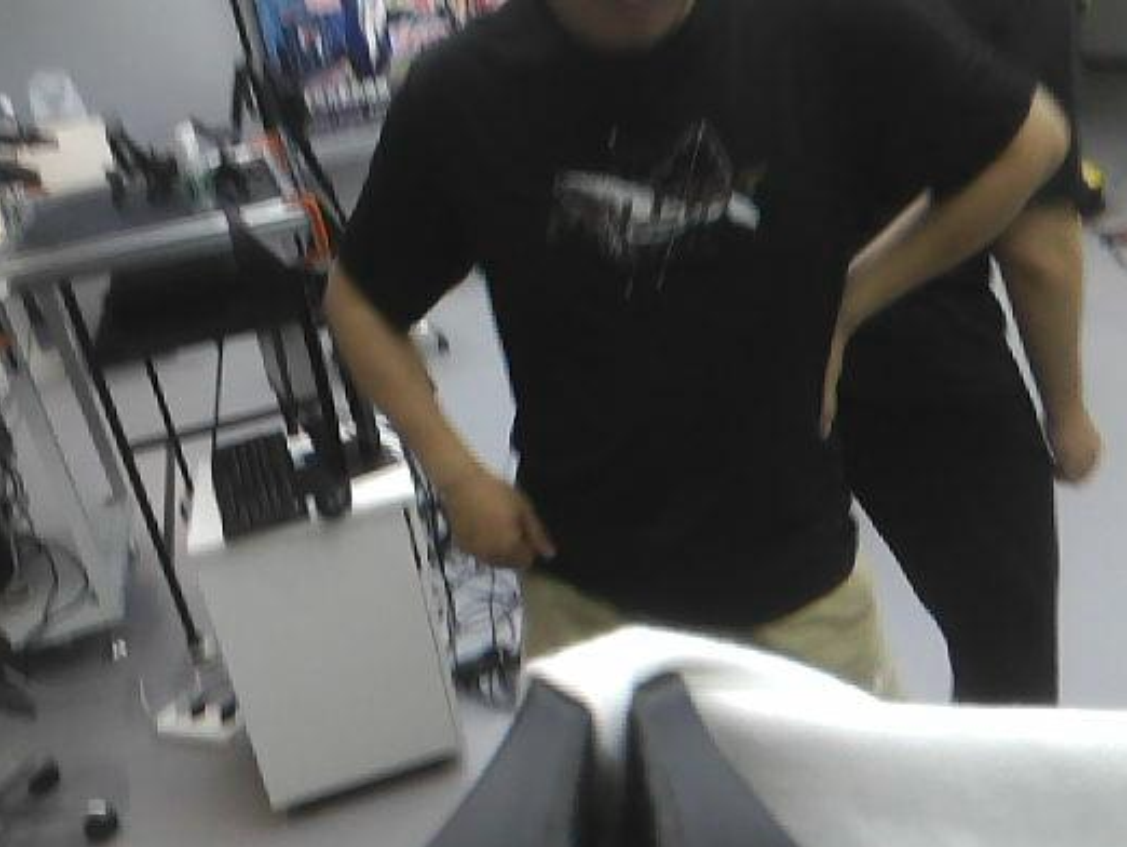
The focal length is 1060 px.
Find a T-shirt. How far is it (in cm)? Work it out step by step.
Location: (655, 210)
Edges: (377, 155), (830, 330)
Span in the image = sqrt((830 - 377)**2 + (330 - 155)**2) = 486 px
True span ~ 40.6 cm
Distance from the camera = focal length * true span / span in the image = 1060 * 40.6 / 486 = 88.6 cm
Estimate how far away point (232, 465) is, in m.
2.083
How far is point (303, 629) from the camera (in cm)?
194.3
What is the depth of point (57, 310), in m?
2.587
